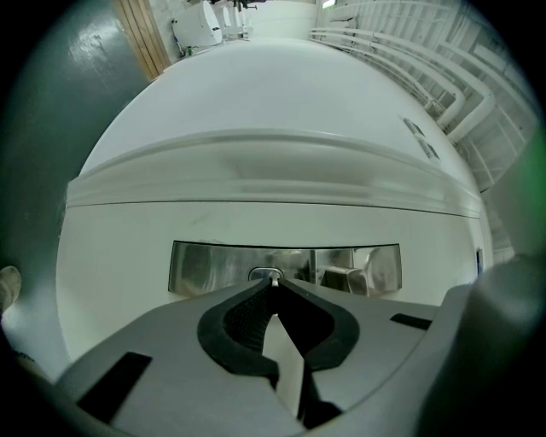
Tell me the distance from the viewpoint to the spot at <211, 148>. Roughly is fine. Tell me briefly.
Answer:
Roughly 165 millimetres from the viewpoint.
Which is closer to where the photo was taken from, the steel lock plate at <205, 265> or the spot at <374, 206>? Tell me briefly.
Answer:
The steel lock plate at <205, 265> is closer.
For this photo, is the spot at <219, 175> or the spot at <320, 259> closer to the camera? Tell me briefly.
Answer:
The spot at <320, 259>, by the look of it.
